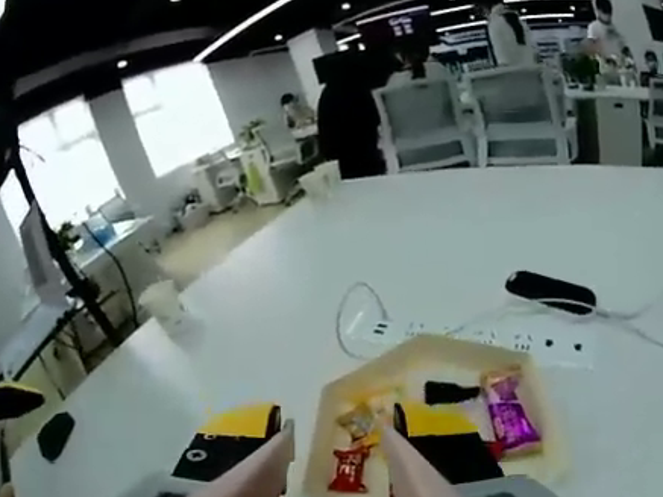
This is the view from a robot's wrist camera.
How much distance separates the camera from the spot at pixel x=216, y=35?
3792 millimeters
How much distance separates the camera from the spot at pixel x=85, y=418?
351 millimeters
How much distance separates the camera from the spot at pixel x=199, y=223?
4332 millimeters
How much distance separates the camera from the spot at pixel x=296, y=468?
237 millimeters
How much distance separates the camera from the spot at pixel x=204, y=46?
4126 millimeters
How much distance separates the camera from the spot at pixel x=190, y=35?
3381 millimeters
